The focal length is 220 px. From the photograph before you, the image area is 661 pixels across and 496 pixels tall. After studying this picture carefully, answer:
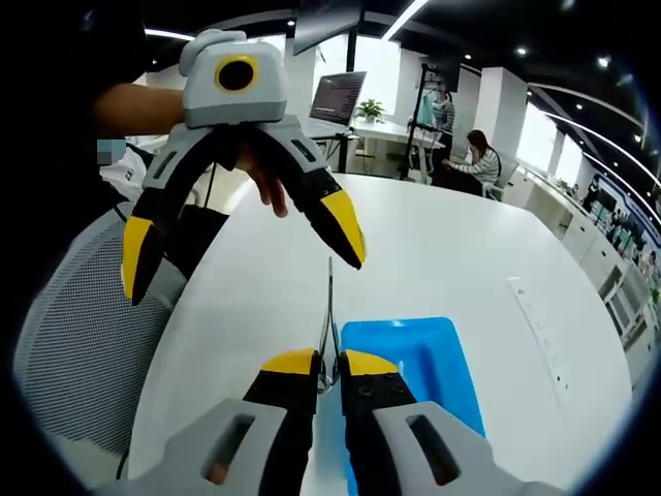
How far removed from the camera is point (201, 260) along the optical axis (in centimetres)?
32.0

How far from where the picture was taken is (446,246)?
1.329 feet

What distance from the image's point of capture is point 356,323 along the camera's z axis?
7.85 inches

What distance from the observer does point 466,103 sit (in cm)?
285.6

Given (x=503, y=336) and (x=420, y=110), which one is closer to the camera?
(x=503, y=336)

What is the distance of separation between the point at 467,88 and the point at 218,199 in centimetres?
463.6

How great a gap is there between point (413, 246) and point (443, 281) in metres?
0.095

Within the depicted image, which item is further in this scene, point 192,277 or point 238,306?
point 192,277

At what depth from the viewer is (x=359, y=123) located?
229.1cm

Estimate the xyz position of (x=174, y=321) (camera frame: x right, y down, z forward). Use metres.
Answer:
(-0.209, 0.091, 0.225)

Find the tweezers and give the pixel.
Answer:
[331,302]

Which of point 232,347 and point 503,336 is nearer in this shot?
point 232,347

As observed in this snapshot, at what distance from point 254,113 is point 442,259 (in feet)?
1.229

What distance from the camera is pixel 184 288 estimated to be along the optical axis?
270mm

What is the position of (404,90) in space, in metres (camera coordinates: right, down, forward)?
(1.361, -3.043, 3.083)

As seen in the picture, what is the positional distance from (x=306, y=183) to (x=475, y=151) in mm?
2214

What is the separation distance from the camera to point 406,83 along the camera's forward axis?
298.4cm

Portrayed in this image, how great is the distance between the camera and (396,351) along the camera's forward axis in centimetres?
22.4
